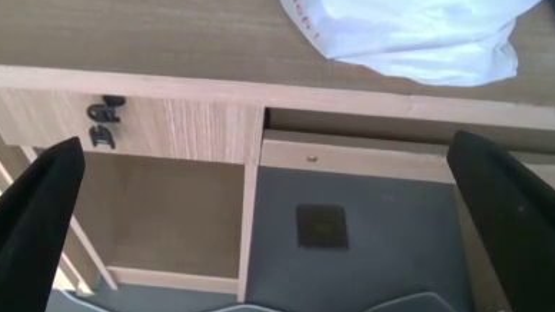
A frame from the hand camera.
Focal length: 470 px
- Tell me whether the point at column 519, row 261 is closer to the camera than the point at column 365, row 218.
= yes
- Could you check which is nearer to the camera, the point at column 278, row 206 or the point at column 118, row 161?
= point at column 118, row 161
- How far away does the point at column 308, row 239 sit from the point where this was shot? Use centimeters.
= 110.2
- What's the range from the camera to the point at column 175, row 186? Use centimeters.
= 102.4
